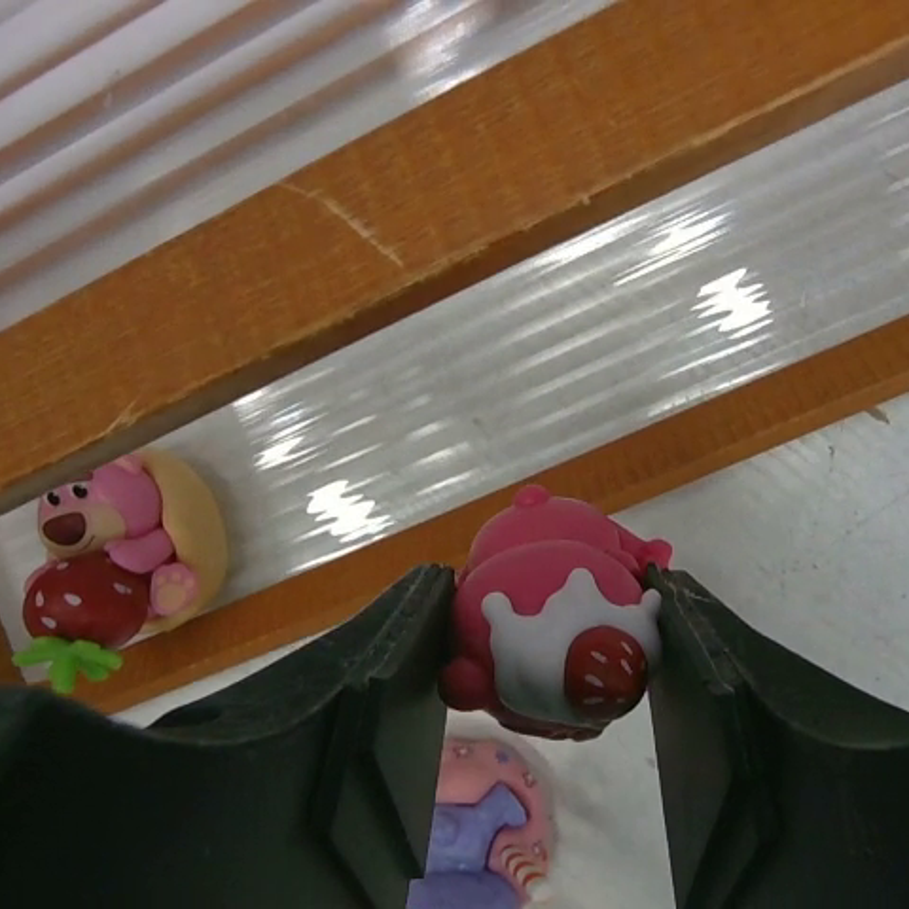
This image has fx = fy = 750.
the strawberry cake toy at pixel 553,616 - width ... 1.4 inches.
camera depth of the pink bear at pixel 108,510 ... 8.8 inches.
